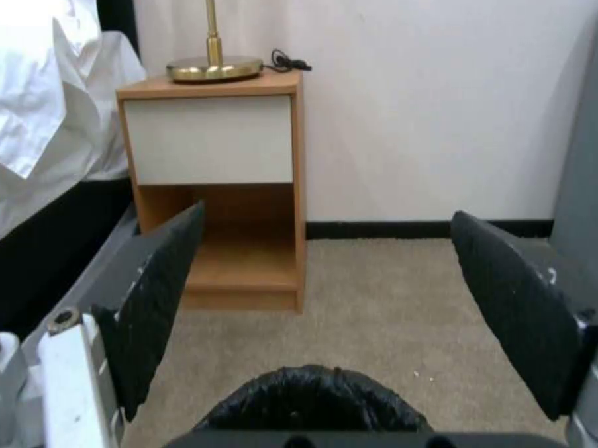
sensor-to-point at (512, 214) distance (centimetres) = 107.0
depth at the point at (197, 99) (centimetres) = 68.3
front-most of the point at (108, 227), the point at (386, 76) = point at (108, 227)
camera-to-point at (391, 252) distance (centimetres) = 105.7
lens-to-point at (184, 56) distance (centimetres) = 98.4
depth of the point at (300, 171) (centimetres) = 78.0
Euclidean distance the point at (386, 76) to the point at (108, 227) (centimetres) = 81.4
